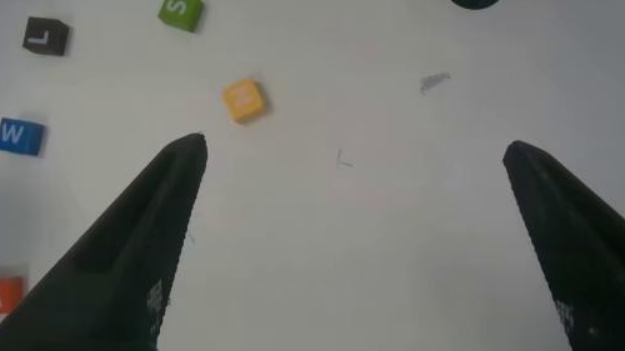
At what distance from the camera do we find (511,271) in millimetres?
332

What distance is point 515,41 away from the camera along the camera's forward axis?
1.150 feet

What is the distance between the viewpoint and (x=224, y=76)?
0.366 metres

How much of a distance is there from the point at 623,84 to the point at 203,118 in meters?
0.369

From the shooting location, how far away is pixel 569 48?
347mm

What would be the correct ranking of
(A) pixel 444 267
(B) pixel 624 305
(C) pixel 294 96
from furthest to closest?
(C) pixel 294 96 → (A) pixel 444 267 → (B) pixel 624 305

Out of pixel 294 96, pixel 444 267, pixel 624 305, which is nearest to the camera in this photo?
pixel 624 305

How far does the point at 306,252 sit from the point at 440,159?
0.140 meters

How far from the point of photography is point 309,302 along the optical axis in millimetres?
342

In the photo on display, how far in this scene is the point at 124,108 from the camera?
14.57 inches

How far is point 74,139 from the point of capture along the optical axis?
1.217 feet

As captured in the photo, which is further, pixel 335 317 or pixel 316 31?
pixel 316 31

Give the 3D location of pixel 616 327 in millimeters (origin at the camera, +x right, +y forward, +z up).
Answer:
(56, 73, -28)

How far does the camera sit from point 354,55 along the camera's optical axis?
1.179 ft

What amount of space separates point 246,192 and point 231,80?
0.102 meters

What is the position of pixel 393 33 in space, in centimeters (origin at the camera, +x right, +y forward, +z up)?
(7.2, 35.9, 12.8)

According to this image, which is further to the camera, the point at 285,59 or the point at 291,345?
the point at 285,59

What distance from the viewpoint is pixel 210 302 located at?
348 mm

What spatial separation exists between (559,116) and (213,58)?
12.19 inches

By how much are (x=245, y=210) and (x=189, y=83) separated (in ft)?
0.415

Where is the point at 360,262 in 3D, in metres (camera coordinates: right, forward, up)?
(0.041, 0.342, -0.073)

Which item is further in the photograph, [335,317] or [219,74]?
[219,74]

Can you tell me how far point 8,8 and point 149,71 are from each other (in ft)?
0.514
